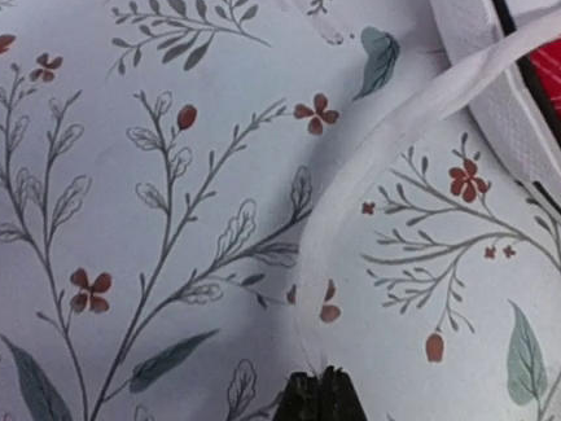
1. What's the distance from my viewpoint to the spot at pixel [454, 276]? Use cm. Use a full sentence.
In this image, the depth of the spot at pixel [454, 276] is roughly 11.8 cm.
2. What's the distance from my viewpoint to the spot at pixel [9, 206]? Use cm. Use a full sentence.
In this image, the depth of the spot at pixel [9, 206] is roughly 12.0 cm.
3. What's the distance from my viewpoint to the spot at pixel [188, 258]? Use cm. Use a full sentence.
In this image, the depth of the spot at pixel [188, 258] is roughly 11.8 cm.
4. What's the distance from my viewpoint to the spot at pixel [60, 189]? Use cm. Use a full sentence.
In this image, the depth of the spot at pixel [60, 189] is roughly 12.2 cm.
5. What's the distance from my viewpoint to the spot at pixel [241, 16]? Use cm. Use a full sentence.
In this image, the depth of the spot at pixel [241, 16] is roughly 13.4 cm.
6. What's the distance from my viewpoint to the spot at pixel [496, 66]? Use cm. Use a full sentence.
In this image, the depth of the spot at pixel [496, 66] is roughly 9.7 cm.
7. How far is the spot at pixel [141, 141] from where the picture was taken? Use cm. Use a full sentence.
From where the picture was taken, the spot at pixel [141, 141] is about 12.5 cm away.
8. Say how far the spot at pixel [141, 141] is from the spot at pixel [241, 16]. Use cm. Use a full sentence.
A string stretched from the spot at pixel [141, 141] to the spot at pixel [241, 16] would measure 5.2 cm.
